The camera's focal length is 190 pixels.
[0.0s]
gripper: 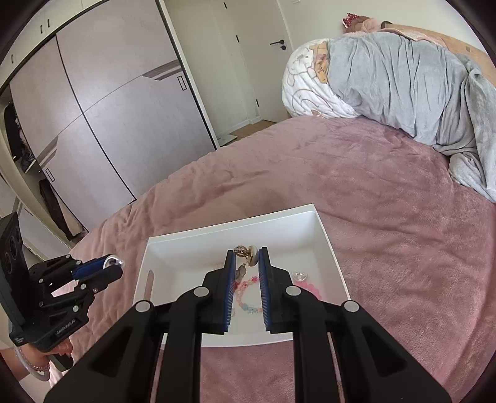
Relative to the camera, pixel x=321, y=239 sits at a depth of 25.3 cm.
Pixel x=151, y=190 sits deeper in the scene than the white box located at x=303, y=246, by 23.0 cm.
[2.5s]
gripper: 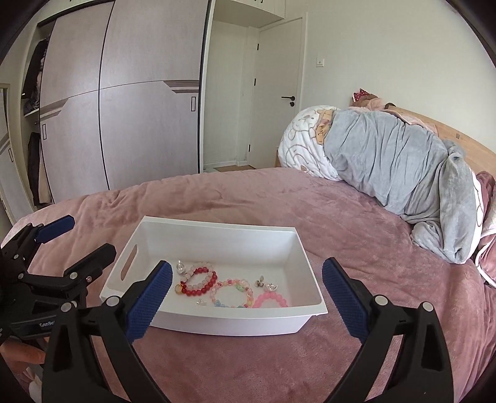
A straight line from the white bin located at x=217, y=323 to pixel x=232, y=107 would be 250.3 cm long.
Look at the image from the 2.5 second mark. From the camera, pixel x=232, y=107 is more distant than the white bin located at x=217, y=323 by 204.4 cm.
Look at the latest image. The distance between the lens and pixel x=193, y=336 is 22.7 cm.
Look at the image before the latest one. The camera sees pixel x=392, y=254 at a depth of 25.7 cm.
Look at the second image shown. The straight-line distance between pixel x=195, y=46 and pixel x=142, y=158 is 114.0 cm.
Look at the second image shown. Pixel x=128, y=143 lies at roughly 133.4 cm from the camera.
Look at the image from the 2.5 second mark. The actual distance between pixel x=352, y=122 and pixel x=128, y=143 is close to 163.5 cm.
